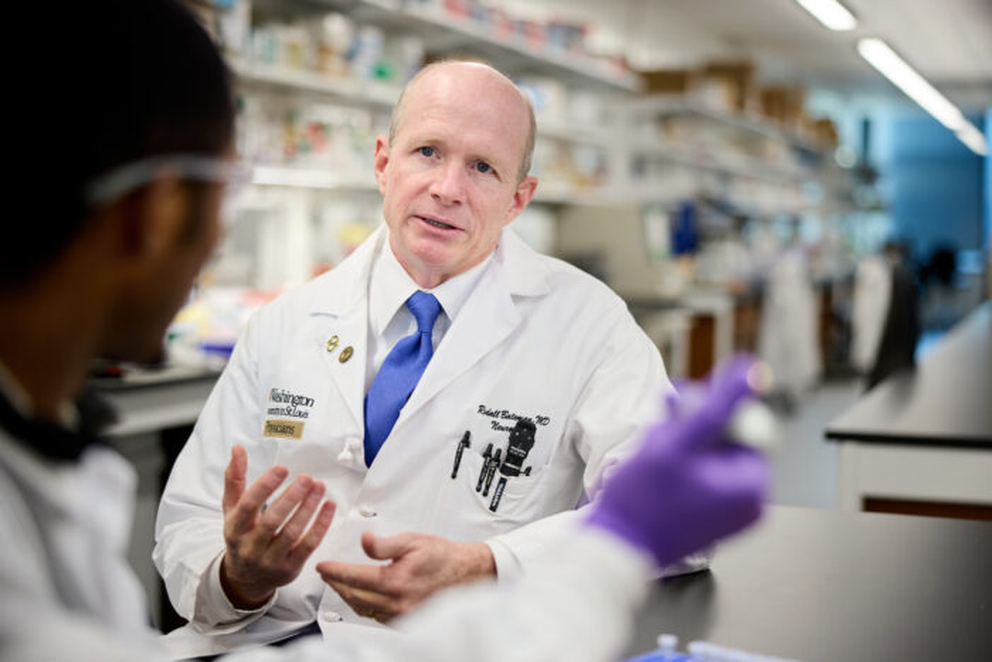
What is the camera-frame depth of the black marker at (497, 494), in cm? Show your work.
Edge pixels: (503, 476), (492, 512)
Physical span across the view ~ 6.2 cm
Span in the image = sqrt((503 - 492)**2 + (512 - 476)**2) = 38 px
Focal length ~ 980 px
Distance from the camera = focal length * physical span / span in the image = 980 * 6.2 / 38 = 159.9 cm
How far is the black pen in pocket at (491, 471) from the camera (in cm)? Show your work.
Edge pixels: (494, 445), (484, 497)
Physical span across the view ~ 8.8 cm
Span in the image = sqrt((494 - 484)**2 + (497 - 445)**2) = 53 px
Distance from the camera = focal length * physical span / span in the image = 980 * 8.8 / 53 = 162.7 cm
